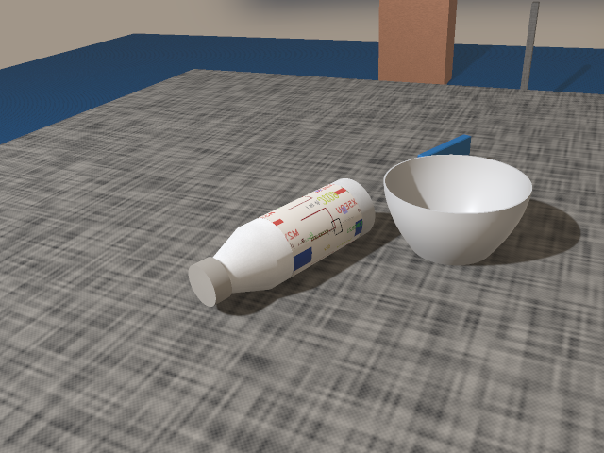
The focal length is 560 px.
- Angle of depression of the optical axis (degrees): 29
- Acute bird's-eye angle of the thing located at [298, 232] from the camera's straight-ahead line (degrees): 47
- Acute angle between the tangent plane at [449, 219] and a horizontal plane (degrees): 84
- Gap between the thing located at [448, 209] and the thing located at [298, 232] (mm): 11
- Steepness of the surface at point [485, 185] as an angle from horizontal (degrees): 71
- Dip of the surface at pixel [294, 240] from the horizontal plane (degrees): 58
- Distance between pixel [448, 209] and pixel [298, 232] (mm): 149
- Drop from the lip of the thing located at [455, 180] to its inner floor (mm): 48
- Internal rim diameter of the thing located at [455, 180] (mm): 104
